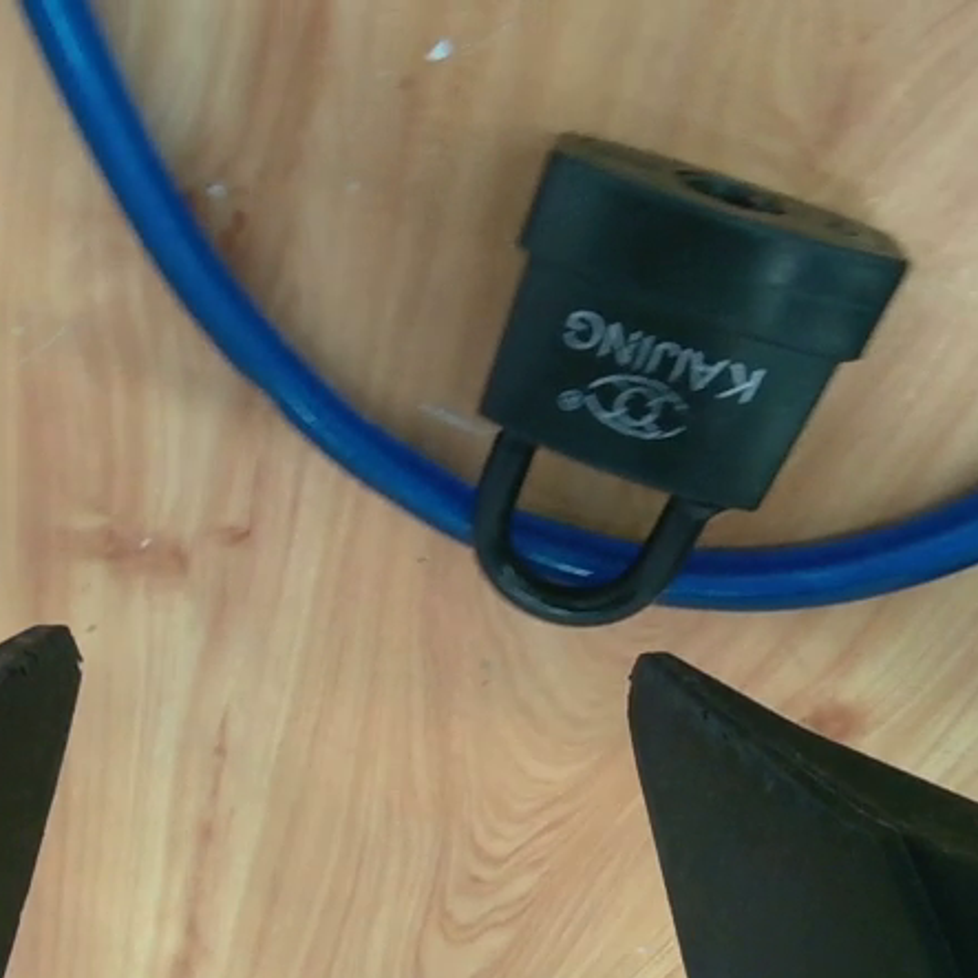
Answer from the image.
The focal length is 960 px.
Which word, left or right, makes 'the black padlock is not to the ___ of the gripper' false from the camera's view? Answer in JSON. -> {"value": "right"}
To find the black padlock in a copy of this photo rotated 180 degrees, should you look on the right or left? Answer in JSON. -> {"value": "left"}
